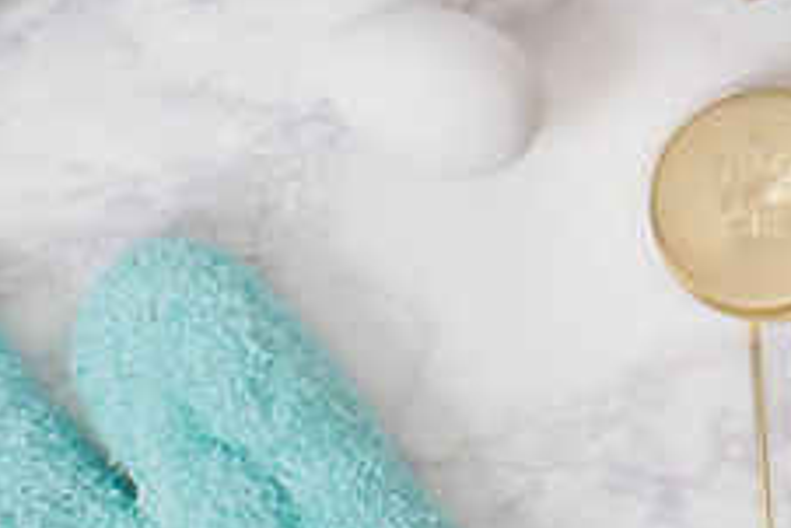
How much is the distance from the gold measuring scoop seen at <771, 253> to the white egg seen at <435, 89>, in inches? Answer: 3.8 in
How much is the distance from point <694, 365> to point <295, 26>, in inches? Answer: 5.5 in
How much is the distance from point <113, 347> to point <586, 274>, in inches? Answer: 5.0 in
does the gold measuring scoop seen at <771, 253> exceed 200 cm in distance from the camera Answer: Nope
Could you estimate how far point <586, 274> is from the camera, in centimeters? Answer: 100.2 cm
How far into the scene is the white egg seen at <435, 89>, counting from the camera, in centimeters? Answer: 95.9 cm
